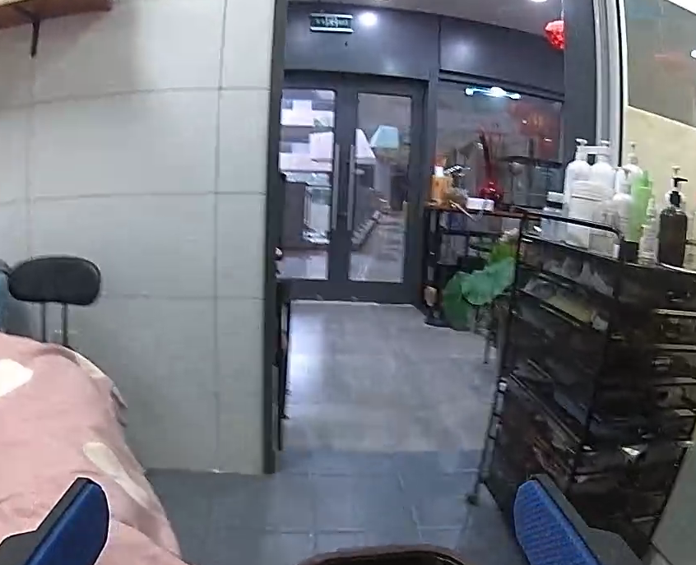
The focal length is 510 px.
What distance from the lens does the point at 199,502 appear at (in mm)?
1335

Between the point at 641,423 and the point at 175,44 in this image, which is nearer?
the point at 641,423

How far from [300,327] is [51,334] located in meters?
2.590

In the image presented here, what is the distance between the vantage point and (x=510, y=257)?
93.82 inches

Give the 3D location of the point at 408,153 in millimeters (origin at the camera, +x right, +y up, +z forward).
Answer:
(552, 1175, 4481)

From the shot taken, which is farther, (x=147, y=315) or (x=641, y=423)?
(x=147, y=315)

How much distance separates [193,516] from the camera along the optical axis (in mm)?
1270

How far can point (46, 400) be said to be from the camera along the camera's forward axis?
0.394m

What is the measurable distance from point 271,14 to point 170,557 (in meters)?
1.391

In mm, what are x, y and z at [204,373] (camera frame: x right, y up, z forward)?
(-428, -268, 1453)

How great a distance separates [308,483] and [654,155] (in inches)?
61.95

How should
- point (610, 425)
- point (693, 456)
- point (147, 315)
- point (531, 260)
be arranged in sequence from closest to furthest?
1. point (610, 425)
2. point (531, 260)
3. point (147, 315)
4. point (693, 456)

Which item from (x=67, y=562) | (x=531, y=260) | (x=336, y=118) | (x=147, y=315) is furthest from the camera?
(x=336, y=118)

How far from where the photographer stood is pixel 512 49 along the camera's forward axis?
4.342 meters

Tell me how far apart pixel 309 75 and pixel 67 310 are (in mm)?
3579

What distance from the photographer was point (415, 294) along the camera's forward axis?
4.707 m

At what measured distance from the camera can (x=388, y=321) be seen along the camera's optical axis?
4138 millimetres

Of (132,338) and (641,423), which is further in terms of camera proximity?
(132,338)

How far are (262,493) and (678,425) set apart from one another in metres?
1.171

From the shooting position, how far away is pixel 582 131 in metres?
1.470

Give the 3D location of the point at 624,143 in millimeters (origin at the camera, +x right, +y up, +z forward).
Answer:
(879, 462, 1402)

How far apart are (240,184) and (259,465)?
87.0cm

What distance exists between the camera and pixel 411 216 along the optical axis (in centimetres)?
458.3
